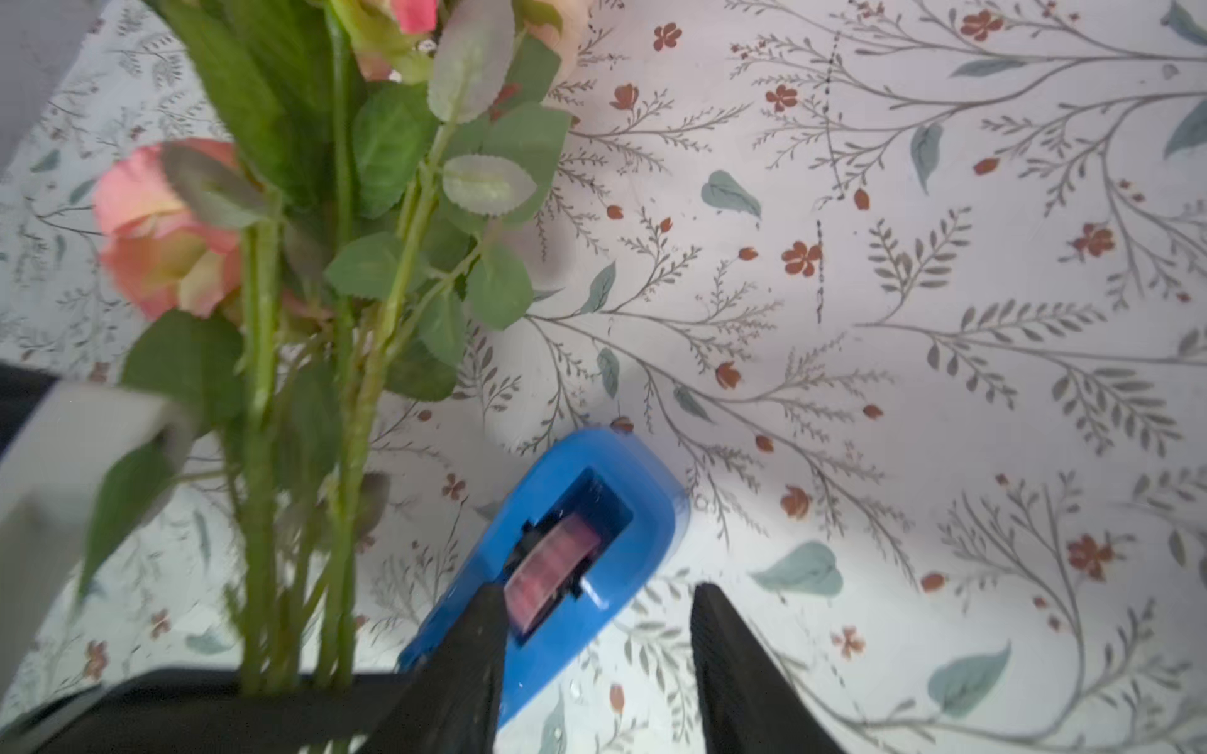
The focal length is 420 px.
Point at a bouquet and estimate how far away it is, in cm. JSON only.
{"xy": [303, 249], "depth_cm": 13.2}
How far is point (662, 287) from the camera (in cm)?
20.7
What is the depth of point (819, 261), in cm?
19.3
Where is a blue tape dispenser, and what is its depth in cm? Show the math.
Pixel: (588, 524)
Edges: (488, 528), (604, 626)
Size in the image = √((604 − 488)² + (626 − 528)²) = 152 px
Actual size ≈ 5.3 cm
Distance from the camera = focal length × actual size ÷ size in the image = 420 × 5.3 ÷ 152 = 14.6 cm
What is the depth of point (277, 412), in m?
0.13
